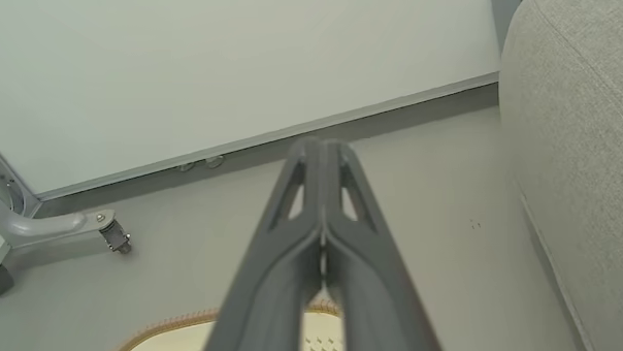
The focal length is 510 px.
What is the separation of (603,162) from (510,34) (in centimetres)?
23.1

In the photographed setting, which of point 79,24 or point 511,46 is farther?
point 79,24

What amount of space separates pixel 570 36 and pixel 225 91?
587 mm

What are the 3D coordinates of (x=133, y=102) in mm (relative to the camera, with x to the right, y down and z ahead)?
(-316, -129, 884)

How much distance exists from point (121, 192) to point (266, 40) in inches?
19.26

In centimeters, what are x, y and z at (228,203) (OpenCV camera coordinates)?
(-15.0, 5.0, 92.7)

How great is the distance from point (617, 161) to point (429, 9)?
50.6 centimetres

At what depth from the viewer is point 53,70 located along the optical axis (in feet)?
2.77

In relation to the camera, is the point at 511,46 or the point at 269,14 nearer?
the point at 511,46

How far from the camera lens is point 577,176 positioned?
1.196ft

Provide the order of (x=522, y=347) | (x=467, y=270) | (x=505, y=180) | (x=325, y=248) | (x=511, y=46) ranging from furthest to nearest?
(x=505, y=180) > (x=467, y=270) > (x=522, y=347) > (x=511, y=46) > (x=325, y=248)

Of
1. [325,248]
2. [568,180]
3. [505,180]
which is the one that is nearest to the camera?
[325,248]

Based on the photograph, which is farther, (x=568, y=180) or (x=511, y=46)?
(x=511, y=46)

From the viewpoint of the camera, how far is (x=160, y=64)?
833 mm

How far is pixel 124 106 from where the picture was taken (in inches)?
35.04

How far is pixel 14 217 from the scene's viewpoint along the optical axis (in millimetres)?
906

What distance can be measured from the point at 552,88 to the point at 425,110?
530mm

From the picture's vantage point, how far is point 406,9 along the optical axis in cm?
76.6

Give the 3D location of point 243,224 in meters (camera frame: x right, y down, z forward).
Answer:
(-0.115, 0.081, 0.873)

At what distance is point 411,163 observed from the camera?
2.765 feet

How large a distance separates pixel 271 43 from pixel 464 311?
48.2 cm

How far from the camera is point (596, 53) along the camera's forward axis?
0.37 m

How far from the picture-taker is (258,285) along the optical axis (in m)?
0.07
